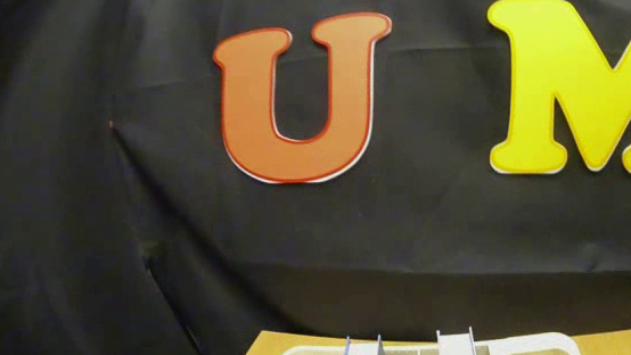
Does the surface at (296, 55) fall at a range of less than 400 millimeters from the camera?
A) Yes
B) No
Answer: B
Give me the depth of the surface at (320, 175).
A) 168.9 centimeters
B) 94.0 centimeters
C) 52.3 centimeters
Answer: C
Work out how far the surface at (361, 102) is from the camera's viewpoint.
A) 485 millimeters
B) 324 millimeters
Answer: A
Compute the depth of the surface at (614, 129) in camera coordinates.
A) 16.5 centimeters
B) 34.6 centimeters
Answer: B
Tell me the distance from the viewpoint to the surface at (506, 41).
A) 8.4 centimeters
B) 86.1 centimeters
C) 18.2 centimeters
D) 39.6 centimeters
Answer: D
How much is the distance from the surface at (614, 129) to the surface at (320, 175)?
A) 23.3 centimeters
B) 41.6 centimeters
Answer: B
